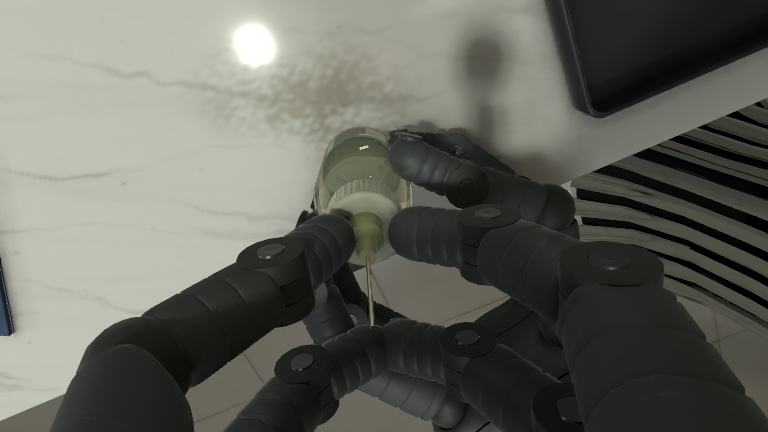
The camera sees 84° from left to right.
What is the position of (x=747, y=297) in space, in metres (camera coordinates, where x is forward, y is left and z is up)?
(0.555, -0.471, -0.106)

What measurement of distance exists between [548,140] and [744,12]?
0.103 m

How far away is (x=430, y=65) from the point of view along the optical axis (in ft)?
0.659

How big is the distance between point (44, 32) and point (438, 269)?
0.966m

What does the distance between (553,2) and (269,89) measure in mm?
131

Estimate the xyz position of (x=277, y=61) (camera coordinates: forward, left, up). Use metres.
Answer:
(0.195, 0.049, 0.070)

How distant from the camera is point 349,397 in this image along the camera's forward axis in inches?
47.41

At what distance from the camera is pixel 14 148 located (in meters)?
0.201

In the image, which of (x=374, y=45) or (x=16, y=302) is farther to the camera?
(x=16, y=302)

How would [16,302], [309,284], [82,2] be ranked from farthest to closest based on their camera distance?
[16,302] > [82,2] > [309,284]

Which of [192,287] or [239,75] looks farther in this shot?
[239,75]

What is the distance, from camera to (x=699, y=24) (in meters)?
0.200

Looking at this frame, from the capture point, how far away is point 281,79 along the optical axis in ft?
0.650

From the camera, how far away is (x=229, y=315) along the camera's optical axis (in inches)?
3.36

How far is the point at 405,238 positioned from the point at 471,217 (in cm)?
1.9

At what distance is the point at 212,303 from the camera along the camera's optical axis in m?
0.085

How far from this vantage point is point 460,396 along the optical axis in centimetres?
12.0

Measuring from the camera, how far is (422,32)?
196mm

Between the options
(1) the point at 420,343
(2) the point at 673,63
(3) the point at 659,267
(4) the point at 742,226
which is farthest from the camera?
(4) the point at 742,226

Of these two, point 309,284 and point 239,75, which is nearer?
point 309,284

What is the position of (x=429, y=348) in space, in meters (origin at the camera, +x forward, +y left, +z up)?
(0.123, -0.013, -0.038)

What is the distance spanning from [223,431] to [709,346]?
99 millimetres

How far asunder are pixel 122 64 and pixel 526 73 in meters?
0.186
